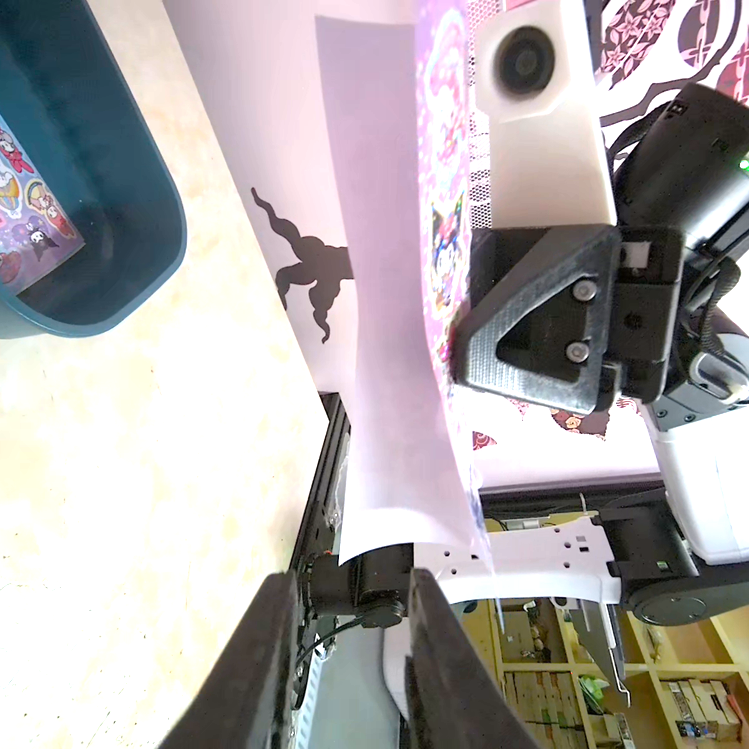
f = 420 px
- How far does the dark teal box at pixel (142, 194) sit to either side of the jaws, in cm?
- Left by 14.5 centimeters.
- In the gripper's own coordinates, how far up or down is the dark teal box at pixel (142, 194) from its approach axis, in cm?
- Up by 5.1 centimeters.
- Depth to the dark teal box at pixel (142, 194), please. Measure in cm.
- About 30.1 centimeters.
